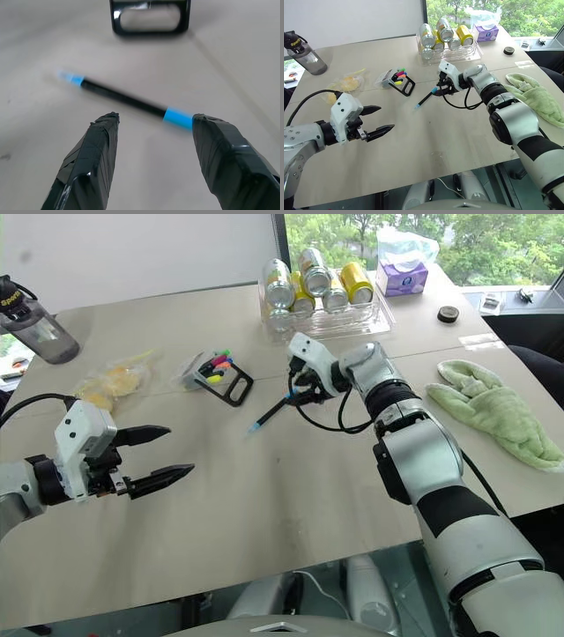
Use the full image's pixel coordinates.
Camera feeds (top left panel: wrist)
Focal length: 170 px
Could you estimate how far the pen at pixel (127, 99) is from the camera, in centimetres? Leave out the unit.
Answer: 15.6
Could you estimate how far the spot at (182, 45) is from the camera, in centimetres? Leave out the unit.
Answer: 18.0
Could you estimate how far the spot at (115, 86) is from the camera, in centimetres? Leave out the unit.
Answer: 16.4
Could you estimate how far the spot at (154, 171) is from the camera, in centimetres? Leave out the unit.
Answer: 10.6
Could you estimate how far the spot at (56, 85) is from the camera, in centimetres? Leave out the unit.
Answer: 16.6
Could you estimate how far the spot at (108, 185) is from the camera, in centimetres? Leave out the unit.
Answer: 7.3
